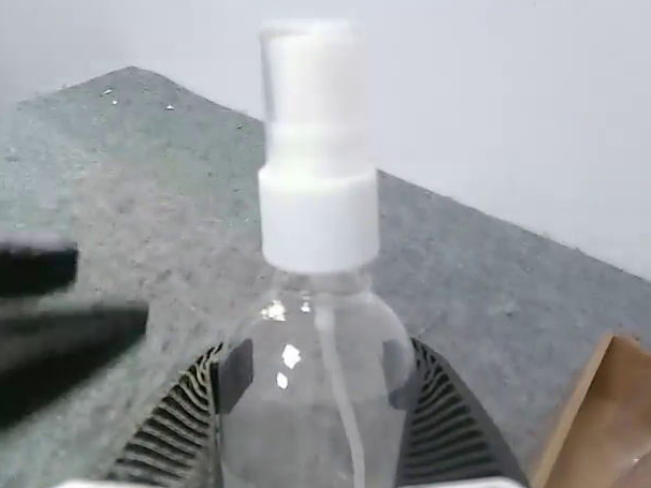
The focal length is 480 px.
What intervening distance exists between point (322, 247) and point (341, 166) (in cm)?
1.6

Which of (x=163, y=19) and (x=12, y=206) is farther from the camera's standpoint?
(x=163, y=19)

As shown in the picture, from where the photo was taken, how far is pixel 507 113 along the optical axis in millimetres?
486

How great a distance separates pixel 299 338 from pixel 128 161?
477 mm

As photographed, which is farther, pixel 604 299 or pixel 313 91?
pixel 604 299

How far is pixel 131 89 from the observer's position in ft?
2.17

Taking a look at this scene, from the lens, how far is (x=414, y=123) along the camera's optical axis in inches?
21.52

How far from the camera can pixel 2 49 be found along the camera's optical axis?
0.91m

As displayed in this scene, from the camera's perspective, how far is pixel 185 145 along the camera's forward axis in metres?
0.55

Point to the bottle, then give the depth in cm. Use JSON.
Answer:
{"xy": [308, 399], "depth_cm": 10.4}

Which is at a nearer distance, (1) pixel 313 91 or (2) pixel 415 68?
(1) pixel 313 91

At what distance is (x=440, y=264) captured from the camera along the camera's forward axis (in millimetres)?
453

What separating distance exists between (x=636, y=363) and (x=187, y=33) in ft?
2.11

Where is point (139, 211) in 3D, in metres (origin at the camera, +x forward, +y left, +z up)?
(0.460, 0.174, 0.030)

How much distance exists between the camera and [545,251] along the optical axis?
1.574 feet

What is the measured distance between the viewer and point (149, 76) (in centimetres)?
68.8

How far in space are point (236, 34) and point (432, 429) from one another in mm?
630

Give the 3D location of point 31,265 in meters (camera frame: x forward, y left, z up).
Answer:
(0.146, 0.087, -0.006)
